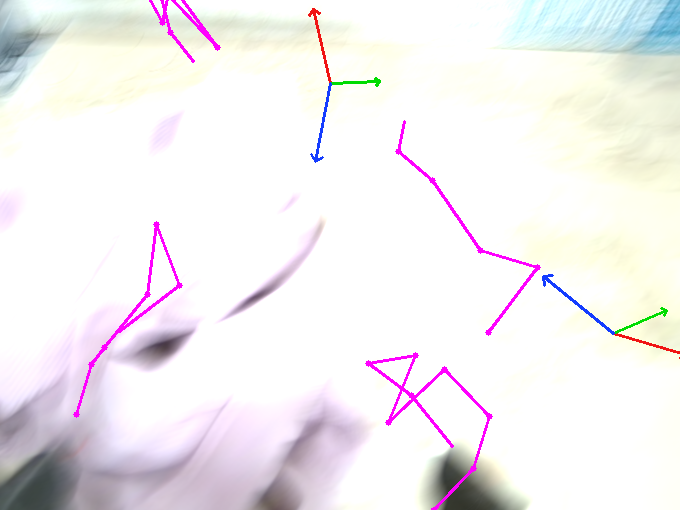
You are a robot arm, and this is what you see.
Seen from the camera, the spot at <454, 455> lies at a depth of 3.8 inches.
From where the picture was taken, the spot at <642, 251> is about 10.4 inches away.
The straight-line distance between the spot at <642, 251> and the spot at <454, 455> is 8.7 inches.
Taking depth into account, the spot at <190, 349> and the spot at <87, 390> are 1.3 inches apart.
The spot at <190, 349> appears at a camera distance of 4.3 inches.
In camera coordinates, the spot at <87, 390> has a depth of 4.1 inches.
